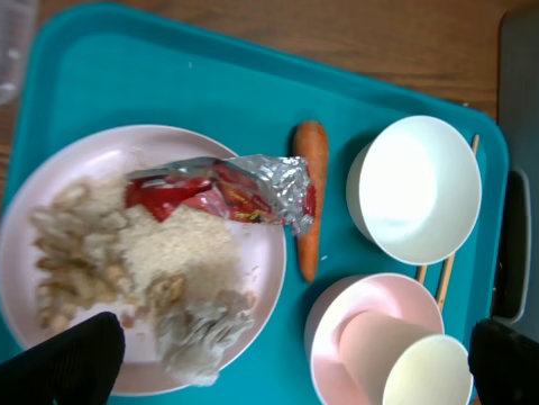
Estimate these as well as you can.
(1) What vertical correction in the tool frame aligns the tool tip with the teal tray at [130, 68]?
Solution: 4.5 centimetres up
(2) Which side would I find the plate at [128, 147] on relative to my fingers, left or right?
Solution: left
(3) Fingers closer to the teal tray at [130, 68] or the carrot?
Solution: the carrot
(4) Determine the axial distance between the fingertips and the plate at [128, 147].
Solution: 17.4 centimetres
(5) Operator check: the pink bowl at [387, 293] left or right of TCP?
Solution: right
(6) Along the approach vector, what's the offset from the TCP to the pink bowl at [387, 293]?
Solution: 17.7 centimetres
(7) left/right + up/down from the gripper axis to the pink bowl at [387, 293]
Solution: 7.8 centimetres right, 13.4 centimetres down
